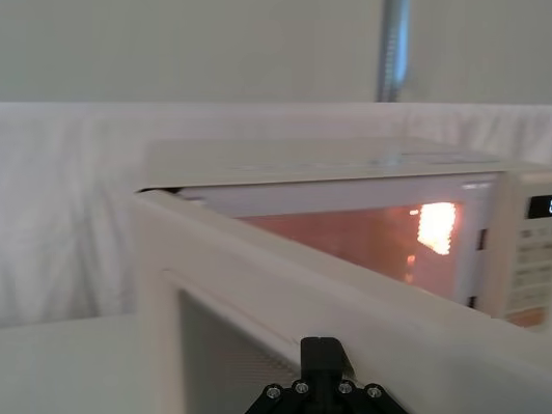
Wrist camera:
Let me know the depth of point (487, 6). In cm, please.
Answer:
96.5 cm
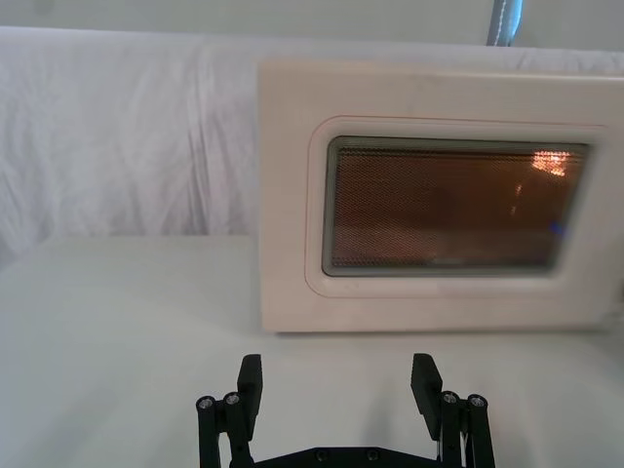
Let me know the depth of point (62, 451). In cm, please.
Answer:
26.8 cm
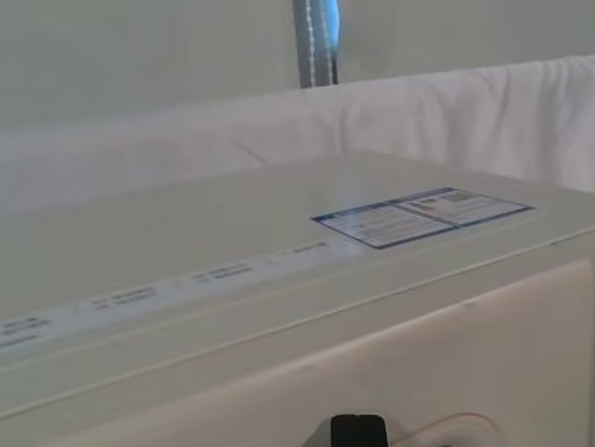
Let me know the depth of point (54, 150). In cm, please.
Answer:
45.9 cm
